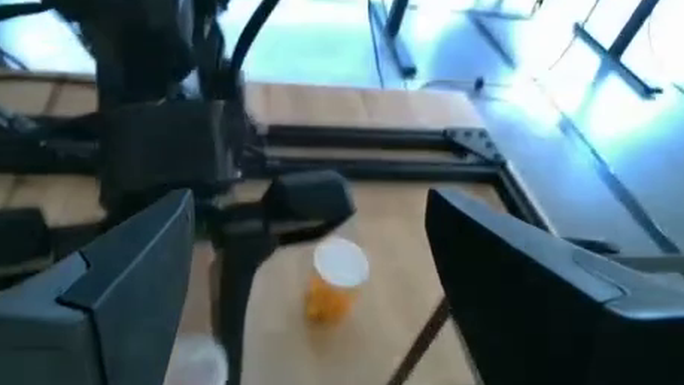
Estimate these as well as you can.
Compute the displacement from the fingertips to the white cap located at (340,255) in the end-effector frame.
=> The move is 4.5 cm right, 18.2 cm down and 23.6 cm forward.
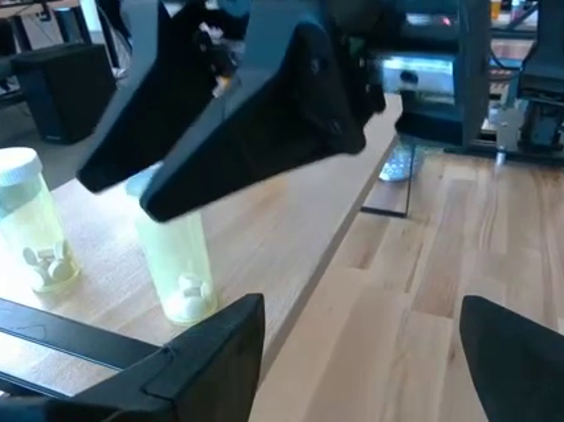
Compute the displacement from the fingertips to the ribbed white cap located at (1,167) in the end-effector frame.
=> The move is 14.3 cm left, 2.5 cm up and 7.4 cm forward.
